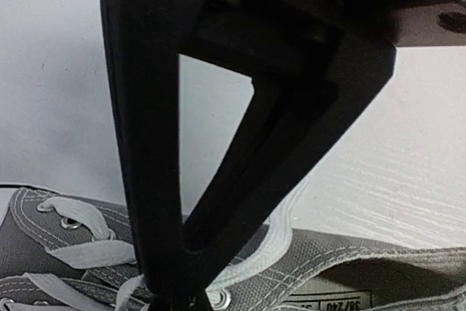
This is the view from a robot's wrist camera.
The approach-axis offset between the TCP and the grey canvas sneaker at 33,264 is 2.1 centimetres.
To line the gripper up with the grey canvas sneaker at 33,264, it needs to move 6.1 centimetres left.
